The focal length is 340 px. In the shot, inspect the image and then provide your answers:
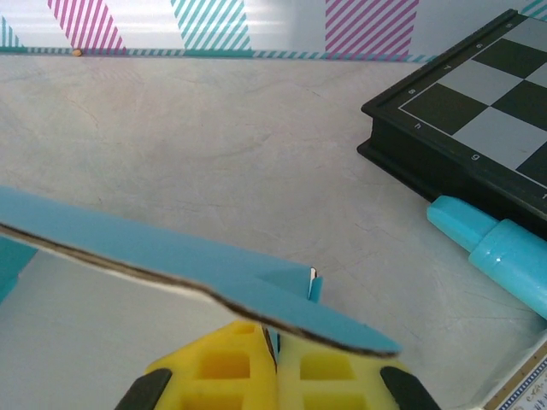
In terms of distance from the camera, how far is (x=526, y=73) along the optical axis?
0.233m

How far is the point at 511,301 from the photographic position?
18.4 centimetres

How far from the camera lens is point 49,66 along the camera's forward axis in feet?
1.376

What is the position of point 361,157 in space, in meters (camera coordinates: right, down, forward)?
(0.072, -0.038, 0.261)

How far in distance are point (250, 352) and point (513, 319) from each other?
175mm

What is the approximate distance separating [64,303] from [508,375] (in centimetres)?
25.3

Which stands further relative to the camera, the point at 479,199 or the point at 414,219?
the point at 414,219

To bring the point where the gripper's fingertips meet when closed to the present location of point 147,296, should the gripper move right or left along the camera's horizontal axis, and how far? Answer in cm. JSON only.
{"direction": "left", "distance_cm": 8.0}

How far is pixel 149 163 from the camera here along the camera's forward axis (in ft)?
0.945

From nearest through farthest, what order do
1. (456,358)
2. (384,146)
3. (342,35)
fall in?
(456,358) → (384,146) → (342,35)

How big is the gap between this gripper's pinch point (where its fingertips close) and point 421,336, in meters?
0.124

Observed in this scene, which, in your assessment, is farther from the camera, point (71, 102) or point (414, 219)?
point (71, 102)

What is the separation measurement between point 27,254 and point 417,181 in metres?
0.283

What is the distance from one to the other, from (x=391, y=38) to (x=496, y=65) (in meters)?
0.130

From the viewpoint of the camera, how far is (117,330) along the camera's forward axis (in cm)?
20.3

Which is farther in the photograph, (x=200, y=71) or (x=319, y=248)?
(x=200, y=71)

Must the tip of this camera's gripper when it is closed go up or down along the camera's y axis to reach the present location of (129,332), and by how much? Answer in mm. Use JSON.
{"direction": "down", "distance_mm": 41}

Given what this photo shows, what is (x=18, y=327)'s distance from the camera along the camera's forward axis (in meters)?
0.213

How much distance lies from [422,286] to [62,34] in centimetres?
52.7

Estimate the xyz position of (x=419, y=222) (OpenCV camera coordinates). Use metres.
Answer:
(0.099, 0.011, 0.221)

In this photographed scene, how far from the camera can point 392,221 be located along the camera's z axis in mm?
224

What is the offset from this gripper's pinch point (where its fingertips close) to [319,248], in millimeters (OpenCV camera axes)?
(31, -8, 127)

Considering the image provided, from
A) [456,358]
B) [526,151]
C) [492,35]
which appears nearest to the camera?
[456,358]

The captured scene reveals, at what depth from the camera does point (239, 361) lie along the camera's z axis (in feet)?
0.234

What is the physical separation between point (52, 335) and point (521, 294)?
269mm

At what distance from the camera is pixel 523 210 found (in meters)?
0.175

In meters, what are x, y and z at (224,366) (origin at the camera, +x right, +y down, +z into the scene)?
(-0.010, 0.034, 0.072)
